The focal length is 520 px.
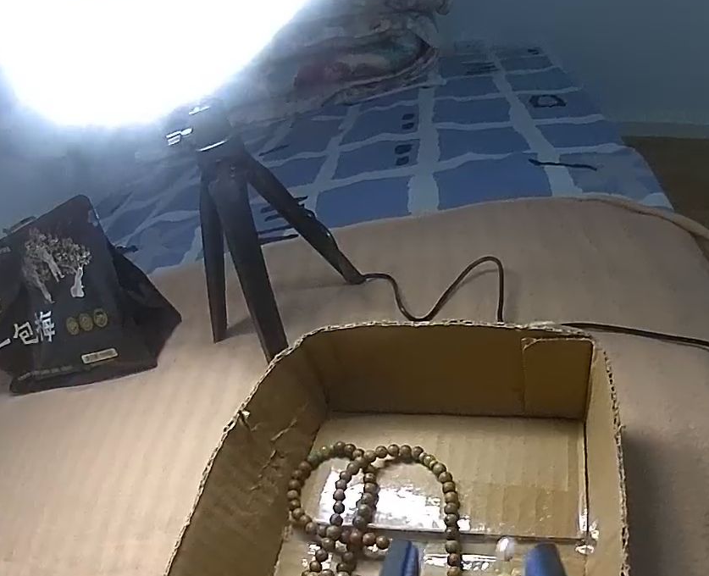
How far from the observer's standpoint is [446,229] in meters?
0.48

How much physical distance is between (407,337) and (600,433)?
111 mm

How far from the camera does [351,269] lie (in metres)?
0.44

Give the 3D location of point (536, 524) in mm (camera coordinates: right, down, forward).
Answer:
(84, 110, 214)

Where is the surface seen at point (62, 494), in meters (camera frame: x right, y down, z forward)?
(-0.239, 0.140, 0.343)

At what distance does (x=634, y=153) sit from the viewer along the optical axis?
577mm

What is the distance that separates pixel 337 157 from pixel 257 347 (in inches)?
17.41

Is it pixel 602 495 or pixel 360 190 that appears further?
pixel 360 190

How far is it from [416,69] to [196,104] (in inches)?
31.63

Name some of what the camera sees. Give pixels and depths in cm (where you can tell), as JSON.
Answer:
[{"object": "black tripod", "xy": [230, 236], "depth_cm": 33.7}, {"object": "open cardboard box", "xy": [240, 491], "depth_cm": 23.8}, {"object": "brown wooden bead string", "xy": [368, 498]}]

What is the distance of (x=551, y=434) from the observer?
10.03 inches

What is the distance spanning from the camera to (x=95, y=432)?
0.39 metres

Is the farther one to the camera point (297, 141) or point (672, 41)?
point (672, 41)

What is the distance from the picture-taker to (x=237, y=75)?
1.03 metres

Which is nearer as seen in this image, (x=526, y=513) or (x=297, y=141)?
(x=526, y=513)

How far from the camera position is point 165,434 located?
360 mm

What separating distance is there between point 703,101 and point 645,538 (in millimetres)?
1629

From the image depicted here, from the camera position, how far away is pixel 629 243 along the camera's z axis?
402mm
